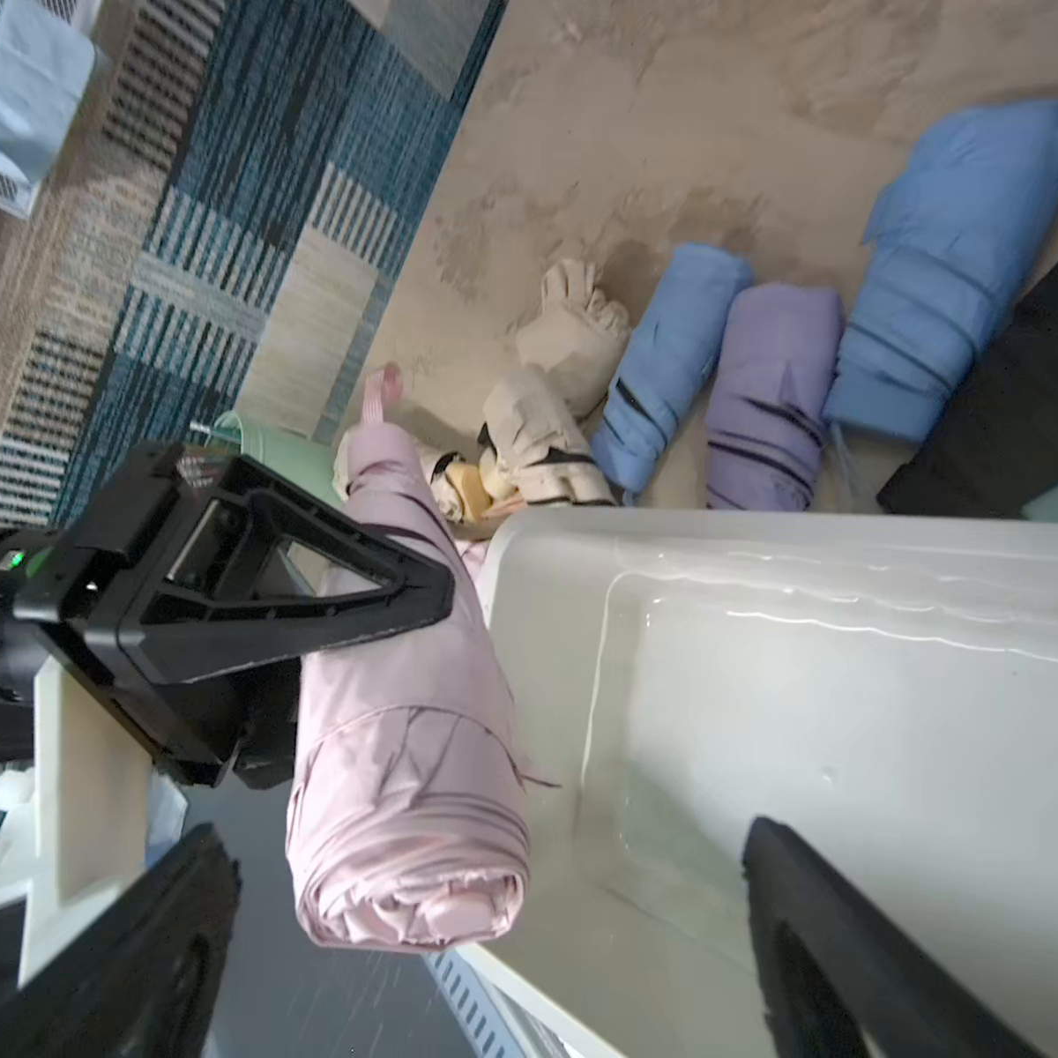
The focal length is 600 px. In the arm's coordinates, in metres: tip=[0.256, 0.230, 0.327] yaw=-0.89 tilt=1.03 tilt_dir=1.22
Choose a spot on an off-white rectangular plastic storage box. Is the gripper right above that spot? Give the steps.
Off-white rectangular plastic storage box: pixel (1028, 714)
Going straight down, the gripper lands at: (868, 803)
Gap right in the picture ~ 0.073 m
Gap up in the picture ~ 0.038 m
Picture right, in the arm's axes = (cos(yaw), sin(yaw)) = (cos(-0.89), sin(-0.89)) = (0.629, -0.777)
Picture up, in the arm's axes = (-sin(yaw), cos(yaw)) = (0.777, 0.629)
Move = gap right * picture right + gap up * picture up = 0.073 * (0.629, -0.777) + 0.038 * (0.777, 0.629) = (0.075, -0.033) m
Goal = tip + move = (0.256, 0.230) + (0.075, -0.033) = (0.331, 0.197) m
Distance to move = sqrt(0.075**2 + (-0.033)**2) = 0.082 m
Lined up (within 0.02 m)? 0.082 >= 0.02, so no
